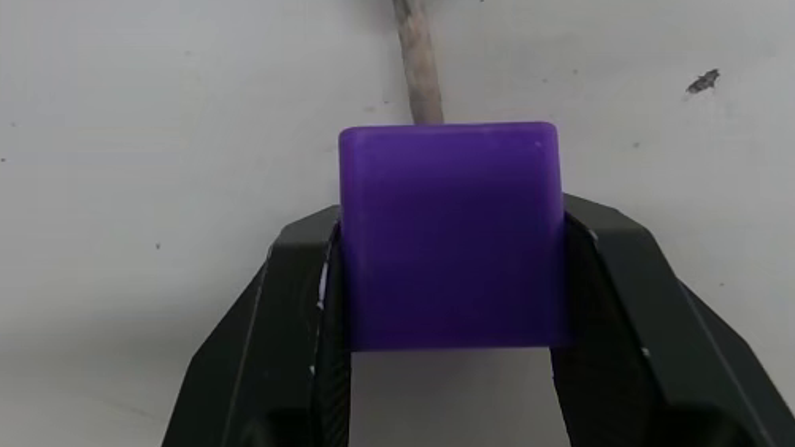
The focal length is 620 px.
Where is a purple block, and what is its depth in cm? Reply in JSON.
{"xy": [451, 232], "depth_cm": 7.9}
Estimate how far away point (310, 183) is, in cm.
10.6
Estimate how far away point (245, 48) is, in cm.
11.1
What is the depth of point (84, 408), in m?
0.10
